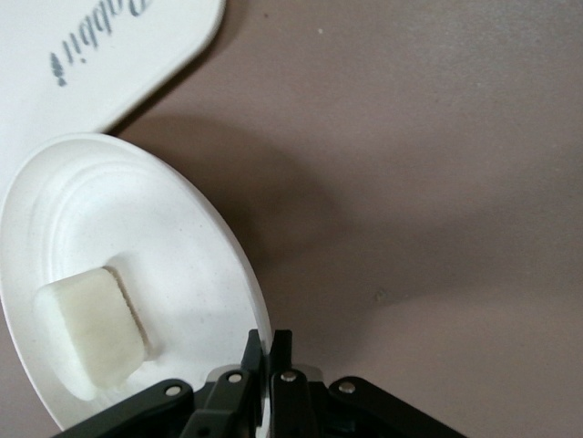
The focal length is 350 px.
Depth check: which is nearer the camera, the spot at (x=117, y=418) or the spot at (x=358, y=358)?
The spot at (x=117, y=418).
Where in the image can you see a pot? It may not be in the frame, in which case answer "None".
None
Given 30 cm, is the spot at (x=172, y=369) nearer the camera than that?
Yes.
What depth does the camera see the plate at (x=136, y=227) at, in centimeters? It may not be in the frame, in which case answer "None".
17.5 cm.
